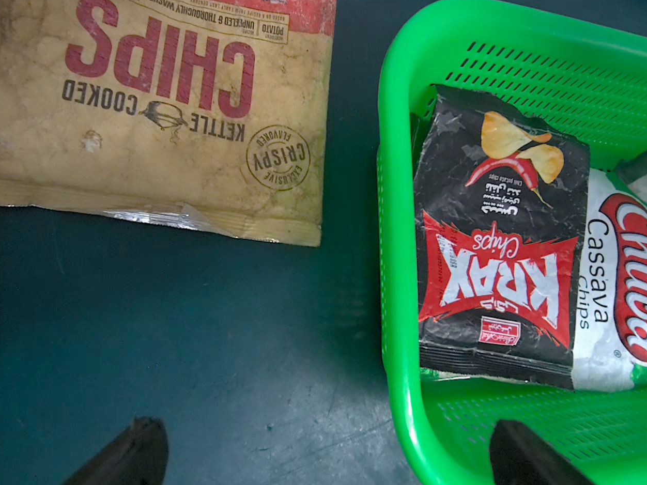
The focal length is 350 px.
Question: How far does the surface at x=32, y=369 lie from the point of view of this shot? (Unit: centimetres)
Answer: Approx. 20.1cm

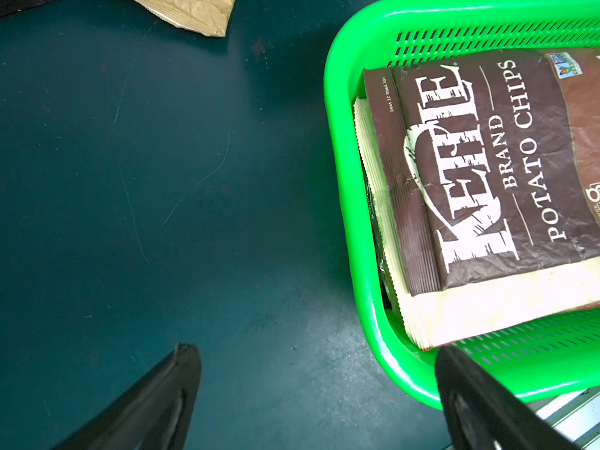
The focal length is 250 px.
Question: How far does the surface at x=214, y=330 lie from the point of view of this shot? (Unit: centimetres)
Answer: Approx. 23.9cm

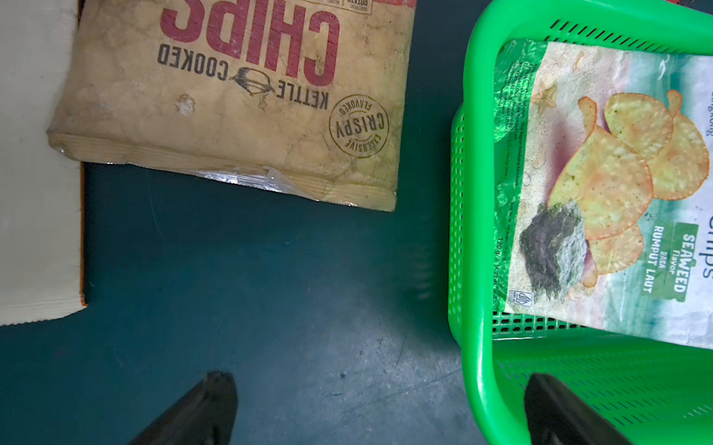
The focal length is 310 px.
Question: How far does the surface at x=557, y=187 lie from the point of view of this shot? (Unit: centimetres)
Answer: Approx. 20.8cm

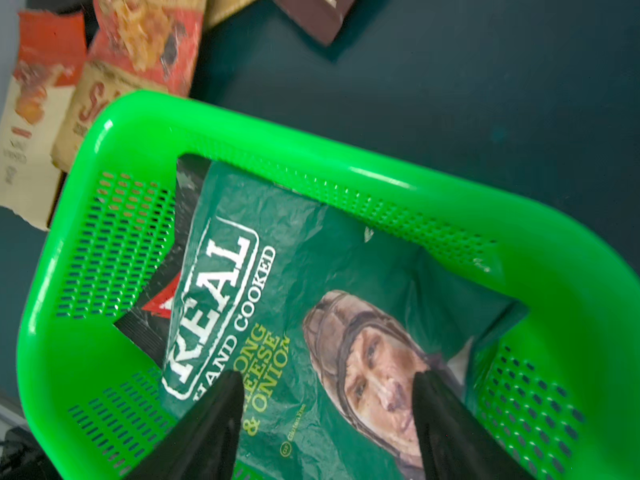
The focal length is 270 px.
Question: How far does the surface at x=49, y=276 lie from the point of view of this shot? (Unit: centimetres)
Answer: Approx. 23.0cm

